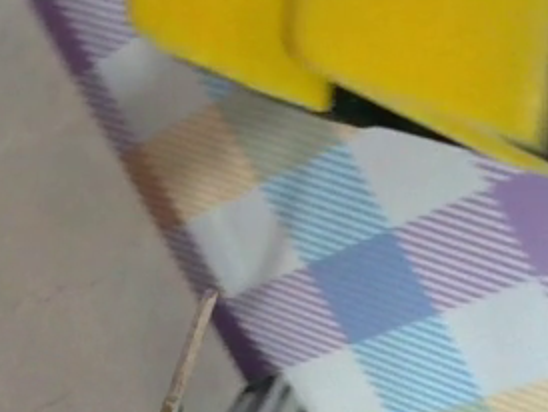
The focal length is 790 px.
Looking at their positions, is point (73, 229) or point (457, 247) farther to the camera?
point (457, 247)

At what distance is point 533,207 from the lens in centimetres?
68.6

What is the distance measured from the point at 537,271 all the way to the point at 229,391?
0.908 ft

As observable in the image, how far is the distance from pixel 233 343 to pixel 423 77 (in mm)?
694

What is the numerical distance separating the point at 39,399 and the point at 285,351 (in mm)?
341

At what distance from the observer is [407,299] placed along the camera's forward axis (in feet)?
2.415

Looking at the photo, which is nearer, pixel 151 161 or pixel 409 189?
pixel 409 189

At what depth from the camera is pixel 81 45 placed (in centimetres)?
74.1

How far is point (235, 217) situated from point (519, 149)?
639 mm

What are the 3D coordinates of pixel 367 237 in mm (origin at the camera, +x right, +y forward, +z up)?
(80, 729, -28)

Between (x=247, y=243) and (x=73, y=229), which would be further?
(x=247, y=243)

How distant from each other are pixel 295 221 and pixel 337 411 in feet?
0.644

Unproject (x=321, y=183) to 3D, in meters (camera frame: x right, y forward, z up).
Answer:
(0.040, 0.723, 0.021)

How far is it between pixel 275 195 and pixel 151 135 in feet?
0.434

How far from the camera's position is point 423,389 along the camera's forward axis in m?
0.758

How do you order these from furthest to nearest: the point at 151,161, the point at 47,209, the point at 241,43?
the point at 151,161 → the point at 47,209 → the point at 241,43

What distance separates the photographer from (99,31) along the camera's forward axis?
28.86 inches

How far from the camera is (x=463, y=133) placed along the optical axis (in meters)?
0.123

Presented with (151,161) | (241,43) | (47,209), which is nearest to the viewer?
(241,43)

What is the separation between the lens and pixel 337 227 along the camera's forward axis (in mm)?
733

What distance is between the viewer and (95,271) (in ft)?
1.929

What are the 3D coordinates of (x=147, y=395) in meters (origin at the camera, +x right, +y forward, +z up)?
(-0.095, 0.582, -0.142)

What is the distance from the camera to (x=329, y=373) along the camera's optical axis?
0.778 meters
